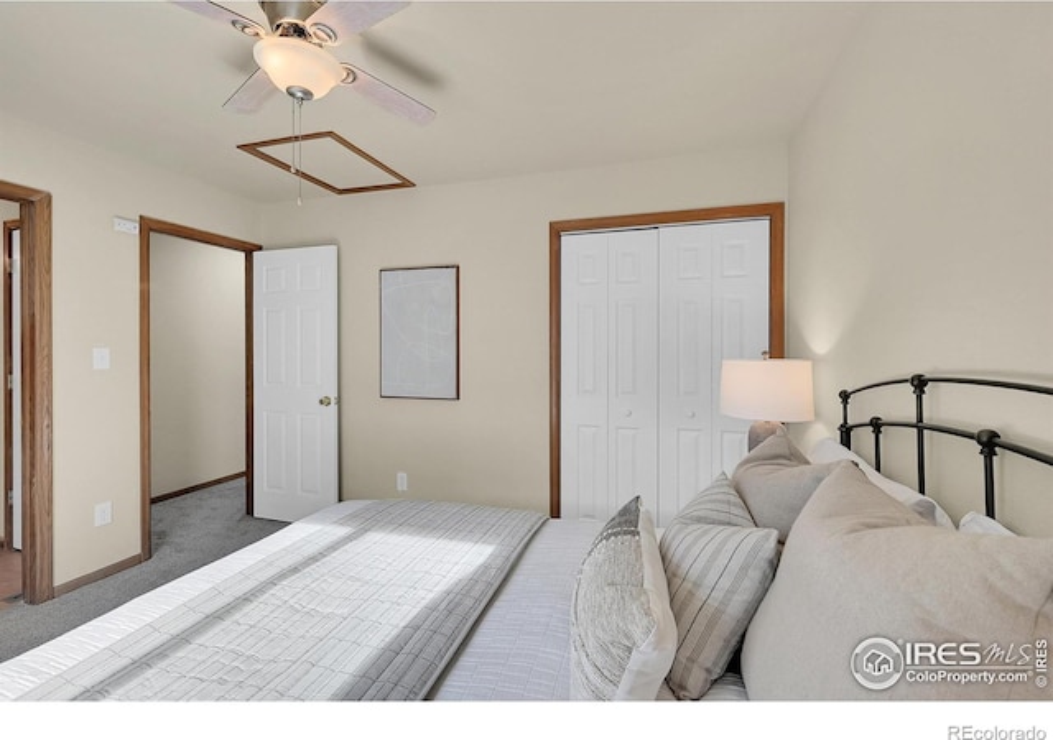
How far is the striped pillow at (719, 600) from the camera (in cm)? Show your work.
Endpoints: (698, 522), (698, 699)
True size: about 33.7 cm
Size in the image = 699 - 522 = 177 px
Focal length: about 500 px
Distance from the camera = focal length * true size / size in the image = 500 * 33.7 / 177 = 95.2 cm
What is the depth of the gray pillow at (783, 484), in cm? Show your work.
Endpoints: (802, 452), (754, 523)
True size: about 21.1 cm
Size in the image = sqrt((802 - 754)^2 + (523 - 452)^2) = 86 px
Distance from the camera = focal length * true size / size in the image = 500 * 21.1 / 86 = 122.7 cm
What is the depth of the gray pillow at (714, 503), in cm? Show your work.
Endpoints: (673, 520), (755, 525)
True size: about 21.0 cm
Size in the image = sqrt((755 - 673)^2 + (525 - 520)^2) = 82 px
Distance from the camera = focal length * true size / size in the image = 500 * 21.0 / 82 = 128.0 cm
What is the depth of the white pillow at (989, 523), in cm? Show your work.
Endpoints: (957, 526), (1015, 533)
True size: about 10.7 cm
Size in the image = sqrt((1015 - 957)^2 + (533 - 526)^2) = 58 px
Distance from the camera = focal length * true size / size in the image = 500 * 10.7 / 58 = 92.2 cm
